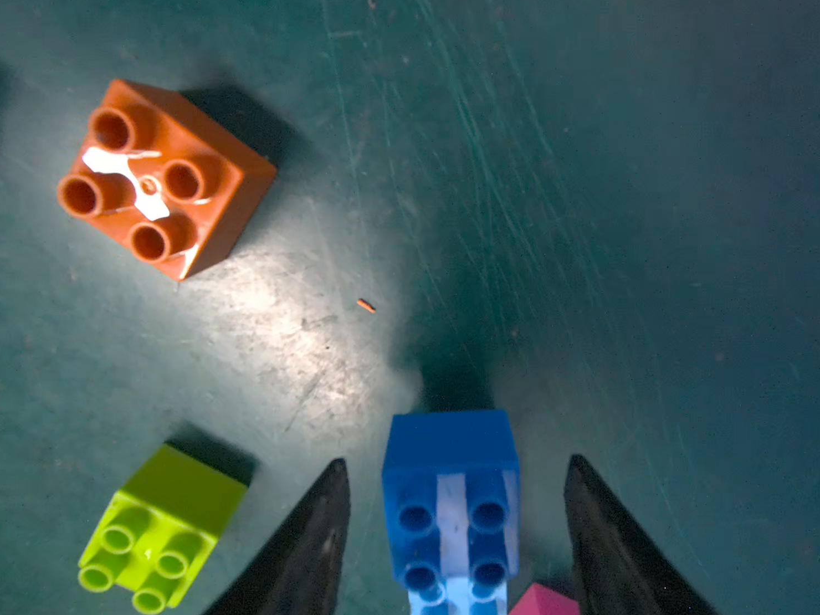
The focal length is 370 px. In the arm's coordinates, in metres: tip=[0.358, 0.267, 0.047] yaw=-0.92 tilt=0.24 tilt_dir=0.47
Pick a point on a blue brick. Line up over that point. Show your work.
Blue brick: pixel (446, 514)
Spot straight below the gripper: (465, 500)
Offset right in the picture ≈ -0.005 m
Offset up in the picture ≈ 0.001 m
Picture right, in the arm's axes = (cos(yaw), sin(yaw)) = (cos(-0.92), sin(-0.92)) = (0.606, -0.796)
Picture up, in the arm's axes = (-sin(yaw), cos(yaw)) = (0.796, 0.606)
Move = offset right * picture right + offset up * picture up = -0.005 * (0.606, -0.796) + 0.001 * (0.796, 0.606) = (-0.002, 0.005) m
Target = tip + move = (0.358, 0.267) + (-0.002, 0.005) = (0.356, 0.272) m
Length of the move = sqrt((-0.002)^2 + 0.005^2) = 0.005 m
Already lined up (within 0.02 m)? 0.005 < 0.02, so yes
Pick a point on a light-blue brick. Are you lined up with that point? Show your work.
Light-blue brick: pixel (459, 600)
Spot straight below the gripper: (465, 500)
Offset right in the picture ≈ -0.002 m
Offset up in the picture ≈ -0.025 m
Picture right, in the arm's axes = (cos(yaw), sin(yaw)) = (cos(-0.92), sin(-0.92)) = (0.606, -0.796)
Picture up, in the arm's axes = (-sin(yaw), cos(yaw)) = (0.796, 0.606)
Move = offset right * picture right + offset up * picture up = -0.002 * (0.606, -0.796) + (-0.025) * (0.796, 0.606) = (-0.021, -0.014) m
Target = tip + move = (0.358, 0.267) + (-0.021, -0.014) = (0.337, 0.253) m
Length of the move = sqrt((-0.021)^2 + (-0.014)^2) = 0.025 m
Lined up (within 0.02 m)? 0.025 >= 0.02, so no
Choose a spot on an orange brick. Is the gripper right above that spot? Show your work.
Orange brick: pixel (159, 180)
Spot straight below the gripper: (465, 500)
Offset right in the picture ≈ -0.073 m
Offset up in the picture ≈ 0.073 m
Picture right, in the arm's axes = (cos(yaw), sin(yaw)) = (cos(-0.92), sin(-0.92)) = (0.606, -0.796)
Picture up, in the arm's axes = (-sin(yaw), cos(yaw)) = (0.796, 0.606)
Move = offset right * picture right + offset up * picture up = -0.073 * (0.606, -0.796) + 0.073 * (0.796, 0.606) = (0.014, 0.102) m
Target = tip + move = (0.358, 0.267) + (0.014, 0.102) = (0.372, 0.369) m
Length of the move = sqrt(0.014^2 + 0.102^2) = 0.103 m
Lined up (within 0.02 m)? 0.103 >= 0.02, so no
